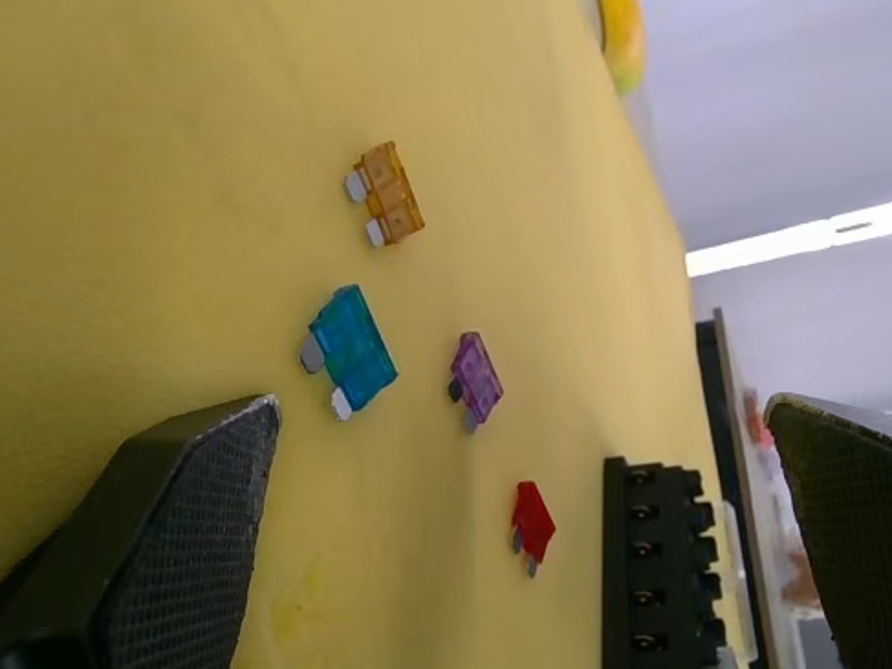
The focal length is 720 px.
1. Which is nearest the camera out of the red fuse at [533, 521] and the orange-brown fuse at [391, 197]?
orange-brown fuse
2. How far away does the purple fuse at [477, 382] sit from the point where this was shot? Report lengths in inches. Digits only.
6.7
3. How far away does the blue fuse at [352, 347] sit from the point where this was shot? Report lengths in inches. Digits only.
4.7
4. Need the orange-brown fuse at [391, 197]'s length. Report lengths in inches. Digits only.
0.7
